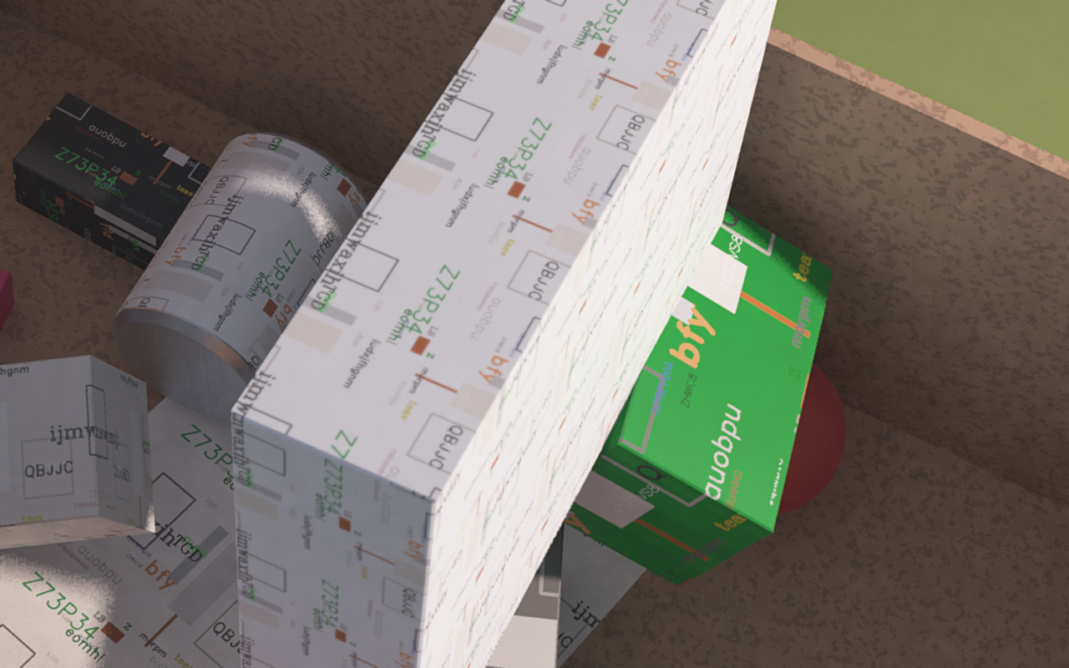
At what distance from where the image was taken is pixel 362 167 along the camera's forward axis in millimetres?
1044

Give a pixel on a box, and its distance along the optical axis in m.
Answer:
(711, 411), 0.847 m

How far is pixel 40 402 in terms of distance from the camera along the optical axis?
2.731ft

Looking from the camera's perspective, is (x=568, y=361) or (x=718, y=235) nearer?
(x=568, y=361)

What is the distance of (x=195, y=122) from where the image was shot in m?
1.05

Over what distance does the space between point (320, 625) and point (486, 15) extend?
1.122ft

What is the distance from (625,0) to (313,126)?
0.37 meters

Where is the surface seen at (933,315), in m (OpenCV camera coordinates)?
(0.170, -0.008, 0.947)

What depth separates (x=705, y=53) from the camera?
69.0 centimetres

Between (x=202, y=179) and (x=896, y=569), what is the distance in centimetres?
35.7

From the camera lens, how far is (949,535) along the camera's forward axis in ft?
3.30

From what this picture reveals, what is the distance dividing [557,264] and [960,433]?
437mm

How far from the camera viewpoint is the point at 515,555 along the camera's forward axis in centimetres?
73.0

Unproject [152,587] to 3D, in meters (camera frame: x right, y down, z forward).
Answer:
(-0.162, 0.107, 0.938)

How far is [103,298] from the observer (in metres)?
1.00

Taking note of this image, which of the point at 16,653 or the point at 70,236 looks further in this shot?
the point at 70,236

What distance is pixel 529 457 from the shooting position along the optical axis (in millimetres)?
680
